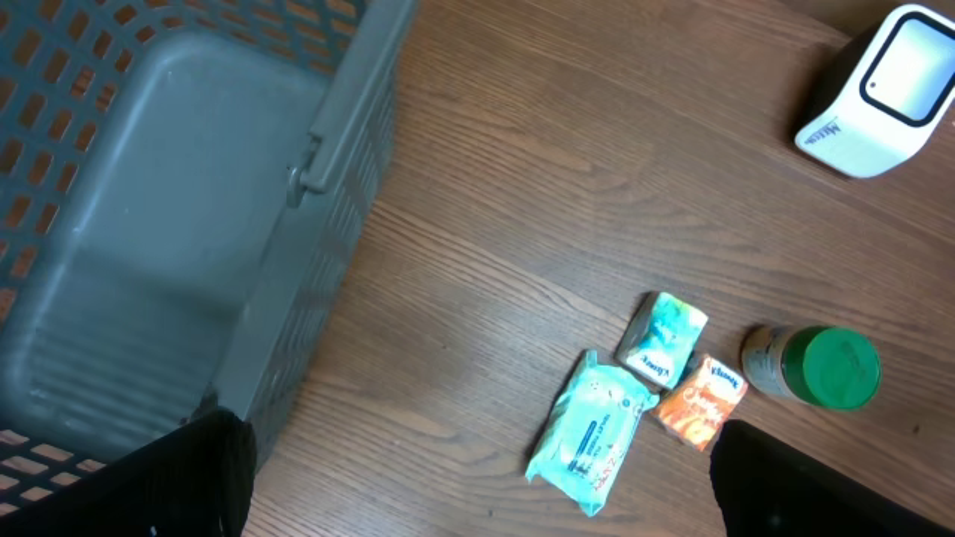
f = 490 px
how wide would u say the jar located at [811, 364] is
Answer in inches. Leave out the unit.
2.4
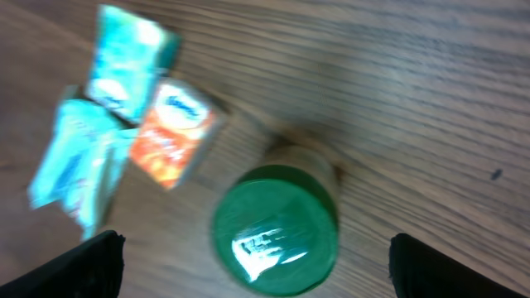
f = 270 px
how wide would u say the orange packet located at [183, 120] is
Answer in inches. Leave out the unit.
2.0
